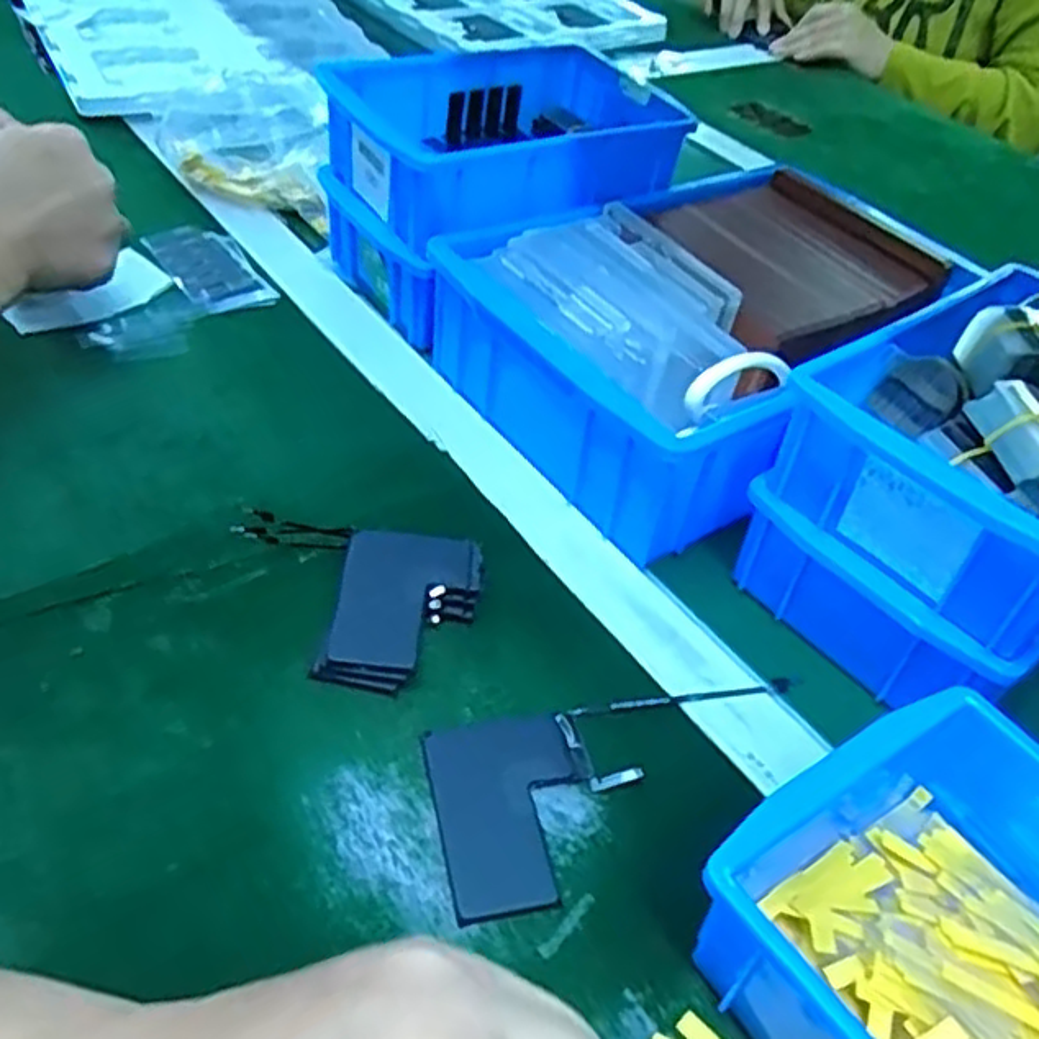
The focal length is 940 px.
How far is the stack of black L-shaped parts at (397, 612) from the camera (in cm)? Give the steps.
Edge pixels: (425, 535), (381, 693)
Physical span ≈ 7.1 cm
Span in the image = √((425 − 381)² + (693 − 535)²) = 164 px
Depth = focal length × physical span ÷ span in the image = 940 × 7.1 ÷ 164 = 40.7 cm
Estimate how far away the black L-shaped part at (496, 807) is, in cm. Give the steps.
Edge pixels: (498, 718), (538, 909)
Physical span ≈ 7.4 cm
Span in the image = √((538 − 498)² + (909 − 718)²) = 195 px
Depth = focal length × physical span ÷ span in the image = 940 × 7.4 ÷ 195 = 35.7 cm
